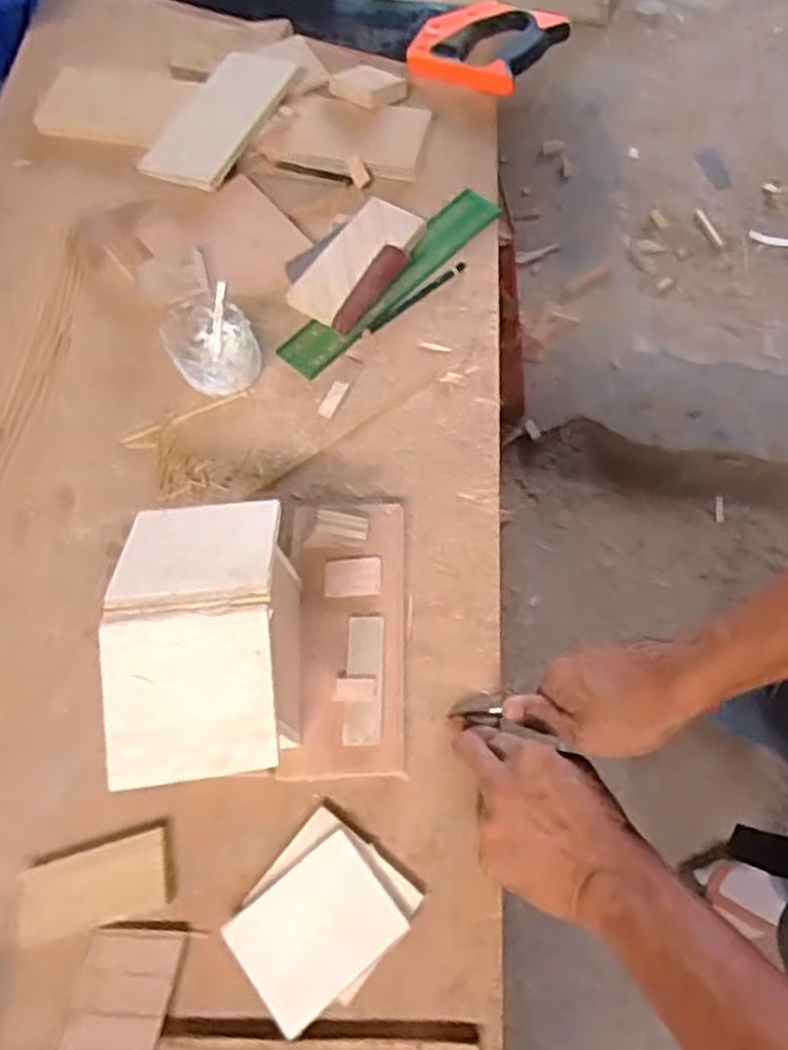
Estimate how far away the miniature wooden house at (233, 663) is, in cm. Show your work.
Opposite edges: (98, 646), (405, 646)
Actual size ~ 19.4 cm
Apparent size = 405 - 98 = 307 px
Focal length ~ 790 px
Distance = focal length * actual size / apparent size = 790 * 19.4 / 307 = 49.9 cm
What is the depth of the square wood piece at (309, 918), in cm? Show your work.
Opposite edges: (259, 1000), (400, 874)
Actual size ~ 11.4 cm
Apparent size = sqrt((400 - 259)**2 + (1000 - 874)**2) = 189 px
Distance = focal length * actual size / apparent size = 790 * 11.4 / 189 = 47.7 cm
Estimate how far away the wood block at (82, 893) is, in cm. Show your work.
Opposite edges: (15, 914), (170, 867)
Actual size ~ 10.1 cm
Apparent size = sqrt((170 - 15)**2 + (914 - 867)**2) = 162 px
Distance = focal length * actual size / apparent size = 790 * 10.1 / 162 = 49.3 cm
